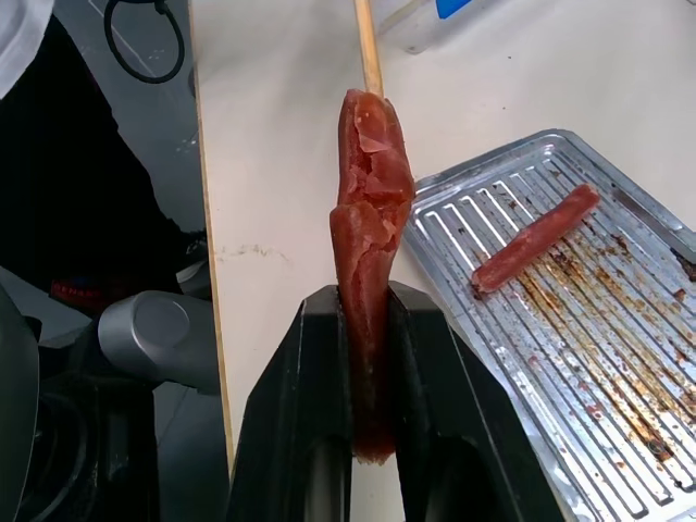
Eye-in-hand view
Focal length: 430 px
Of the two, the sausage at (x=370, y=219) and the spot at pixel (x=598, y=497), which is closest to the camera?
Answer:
sausage at (x=370, y=219)
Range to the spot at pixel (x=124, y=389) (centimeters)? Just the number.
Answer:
36
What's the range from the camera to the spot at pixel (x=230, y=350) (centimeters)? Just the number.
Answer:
26
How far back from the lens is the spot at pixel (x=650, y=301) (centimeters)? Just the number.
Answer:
22
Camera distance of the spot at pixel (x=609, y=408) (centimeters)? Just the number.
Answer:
20
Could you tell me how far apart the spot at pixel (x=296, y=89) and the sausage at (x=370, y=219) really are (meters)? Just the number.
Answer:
0.32
